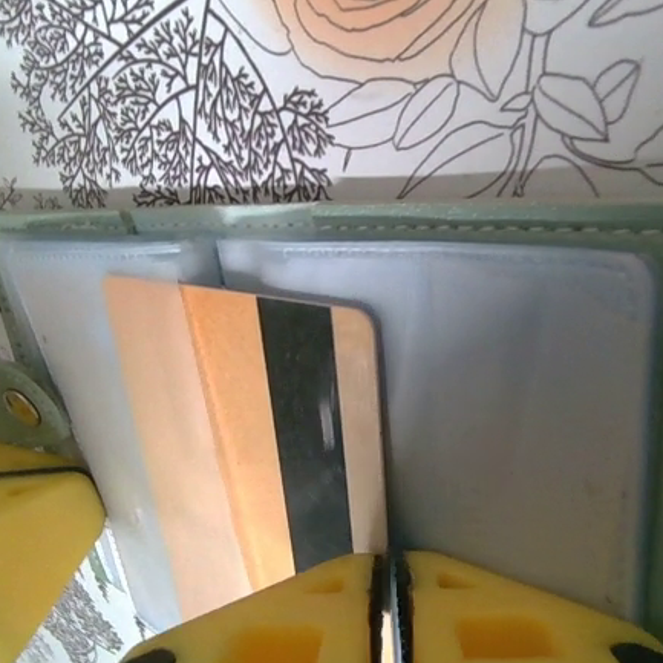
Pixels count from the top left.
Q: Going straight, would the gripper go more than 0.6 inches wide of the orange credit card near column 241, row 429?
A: Yep.
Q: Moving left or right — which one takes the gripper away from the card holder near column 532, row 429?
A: Left.
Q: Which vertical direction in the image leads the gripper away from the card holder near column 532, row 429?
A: Down.
